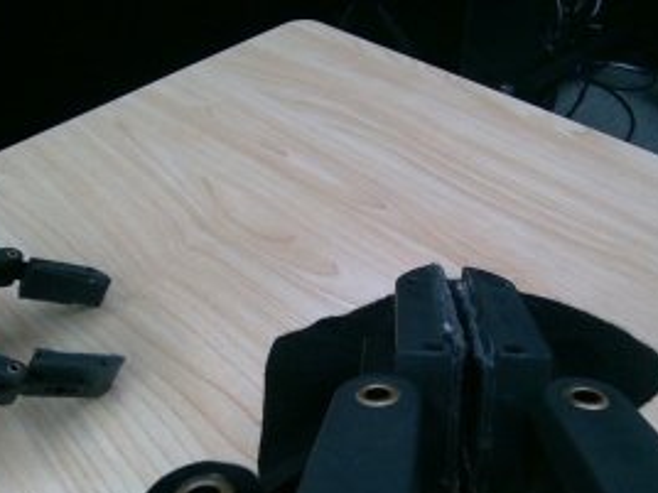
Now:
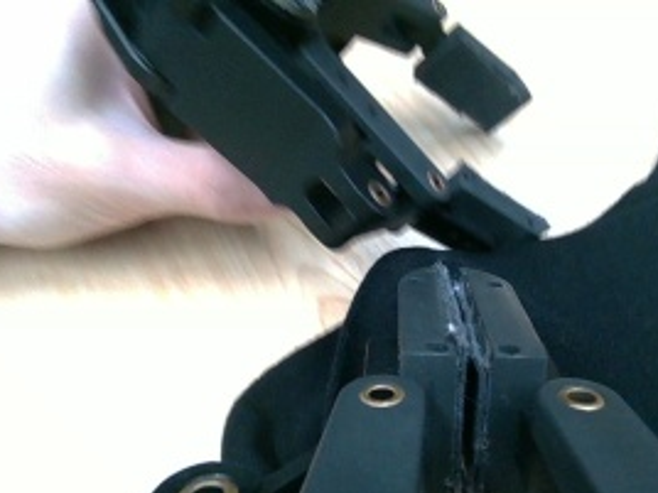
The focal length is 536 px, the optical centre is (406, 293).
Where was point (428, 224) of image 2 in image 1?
moved
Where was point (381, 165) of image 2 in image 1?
moved
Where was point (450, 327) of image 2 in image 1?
moved
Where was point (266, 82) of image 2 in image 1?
out of view
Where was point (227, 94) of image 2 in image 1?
out of view
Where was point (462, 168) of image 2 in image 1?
moved
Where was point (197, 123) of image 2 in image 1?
out of view
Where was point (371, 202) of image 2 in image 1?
moved
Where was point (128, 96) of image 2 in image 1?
out of view
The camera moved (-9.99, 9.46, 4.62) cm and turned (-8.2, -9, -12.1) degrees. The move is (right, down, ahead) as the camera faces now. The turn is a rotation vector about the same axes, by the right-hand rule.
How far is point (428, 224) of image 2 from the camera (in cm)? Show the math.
In image 1: it moved, so can't triangulate
Estimated depth ≈ 15.1 cm
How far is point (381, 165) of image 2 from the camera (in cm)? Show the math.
In image 1: it moved, so can't triangulate
Estimated depth ≈ 13.2 cm
